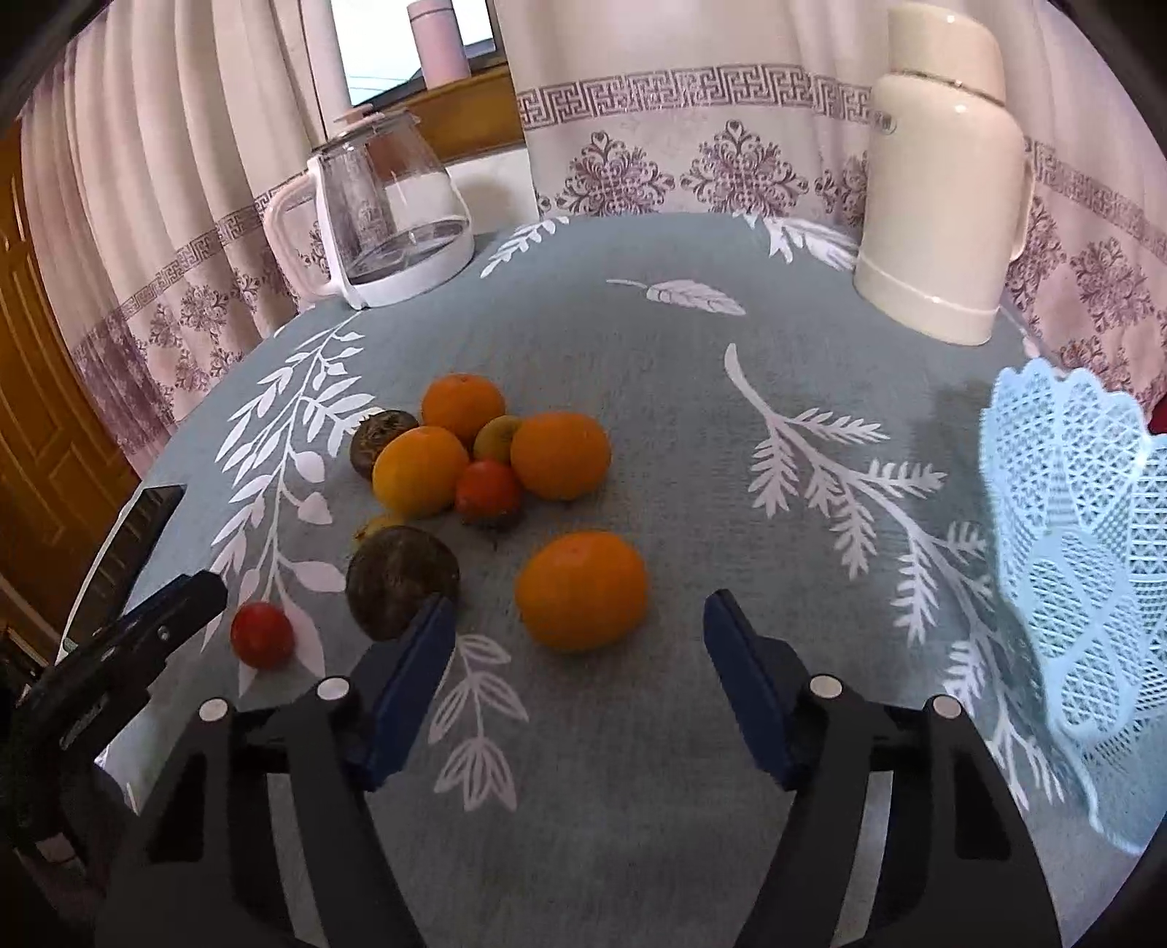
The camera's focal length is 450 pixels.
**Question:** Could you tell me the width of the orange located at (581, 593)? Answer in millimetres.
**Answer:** 40 mm

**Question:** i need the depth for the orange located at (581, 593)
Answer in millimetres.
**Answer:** 127 mm

